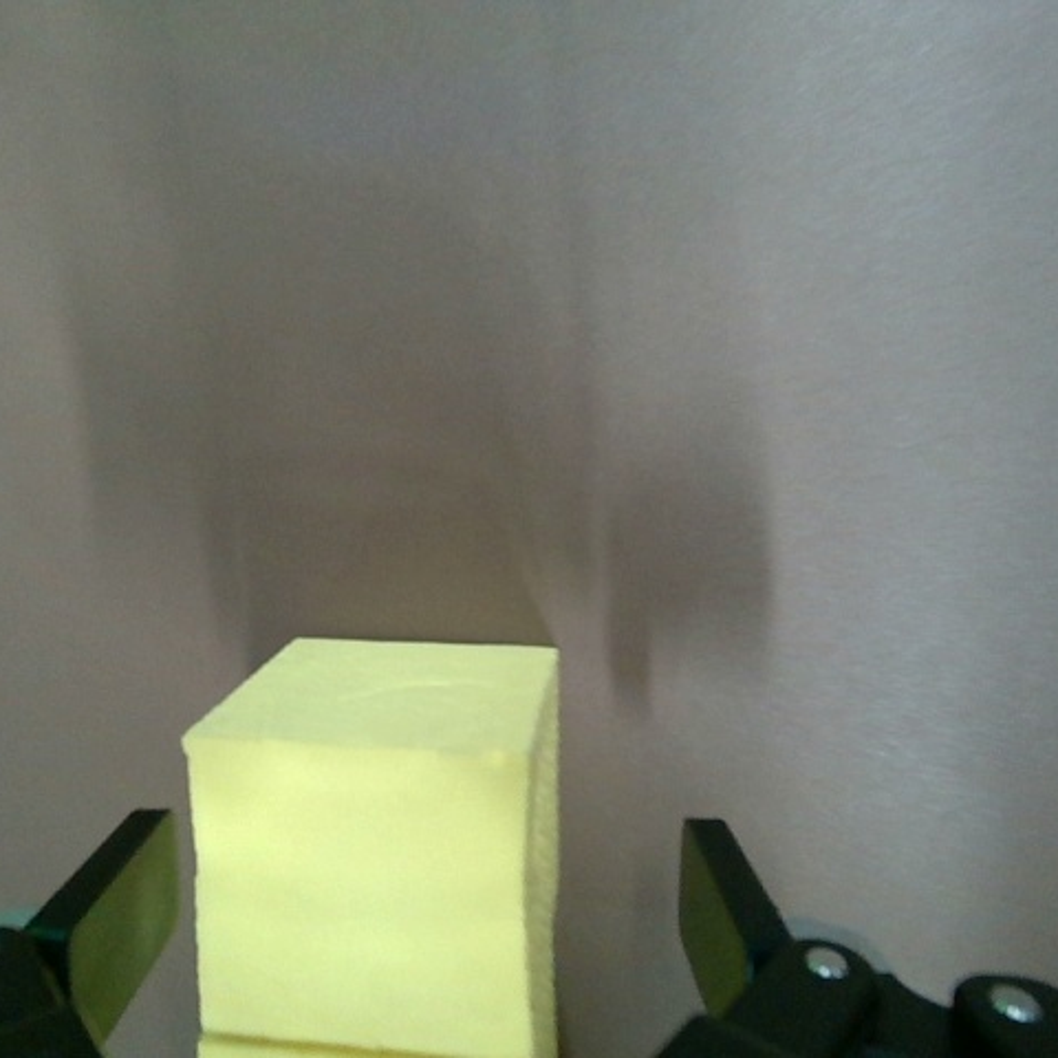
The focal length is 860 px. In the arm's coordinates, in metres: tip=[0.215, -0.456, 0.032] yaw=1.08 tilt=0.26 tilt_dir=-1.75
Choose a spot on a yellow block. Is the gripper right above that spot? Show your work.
Yellow block: pixel (373, 781)
Going straight down, the gripper lands at: (431, 861)
Error right in the picture ≈ -0.003 m
Error up in the picture ≈ 0.025 m
Picture right, in the arm's axes = (cos(yaw), sin(yaw)) = (cos(1.08), sin(1.08)) = (0.471, 0.882)
Picture up, in the arm's axes = (-sin(yaw), cos(yaw)) = (-0.882, 0.471)
Move = error right * picture right + error up * picture up = -0.003 * (0.471, 0.882) + 0.025 * (-0.882, 0.471) = (-0.023, 0.009) m
New position = tip + move = (0.215, -0.456) + (-0.023, 0.009) = (0.192, -0.447) m
Length of the move = sqrt((-0.023)^2 + 0.009^2) = 0.025 m
Lined up (within 0.02 m)? 0.025 >= 0.02, so no
